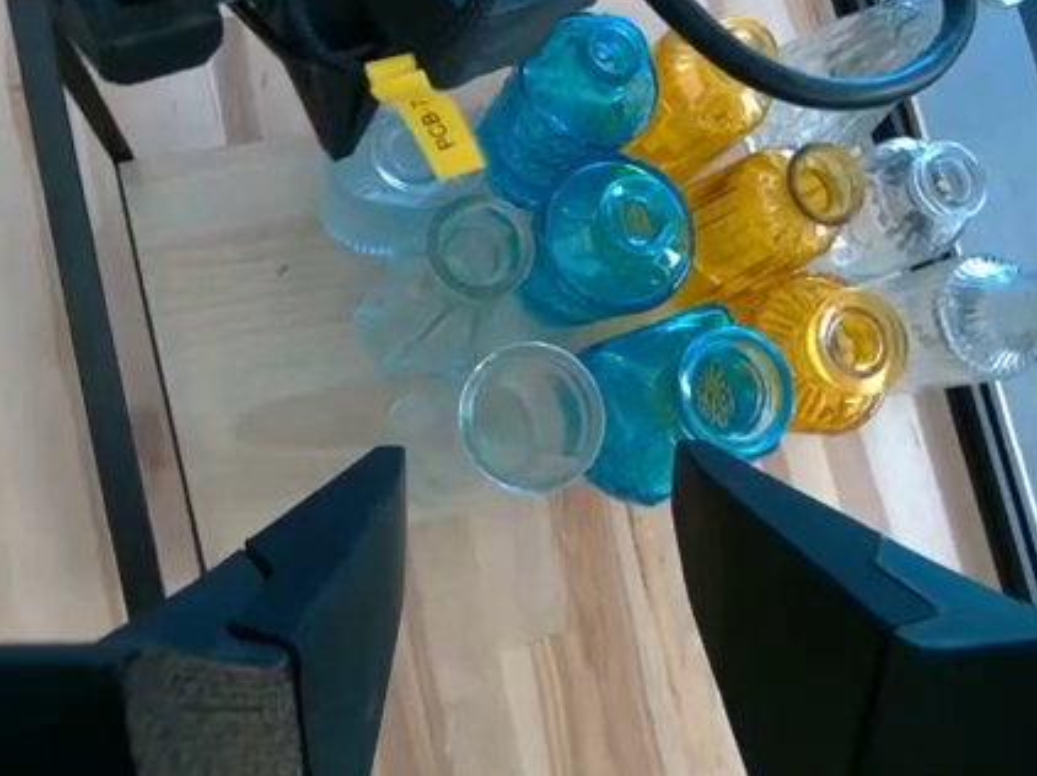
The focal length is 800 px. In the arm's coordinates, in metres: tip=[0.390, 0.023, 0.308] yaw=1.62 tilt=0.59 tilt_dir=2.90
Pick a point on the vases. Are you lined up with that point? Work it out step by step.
Vases: at (652, 268)
Spot straight below the gripper: (373, 500)
Gap right in the image ≈ 0.099 m
Gap up in the image ≈ 0.089 m
Image right, in the arm's axes = (cos(yaw), sin(yaw)) = (cos(1.62), sin(1.62)) = (-0.049, 0.999)
Image up, in the arm's axes = (-sin(yaw), cos(yaw)) = (-0.999, -0.049)
Move = gap right × image right + gap up × image up = 0.099 × (-0.049, 0.999) + 0.089 × (-0.999, -0.049) = (-0.094, 0.095) m
New position = tip + move = (0.390, 0.023) + (-0.094, 0.095) = (0.296, 0.118) m
Length of the move = √((-0.094)² + 0.095²) = 0.134 m
Lined up (within 0.02 m)? 0.134 ≥ 0.02, so no
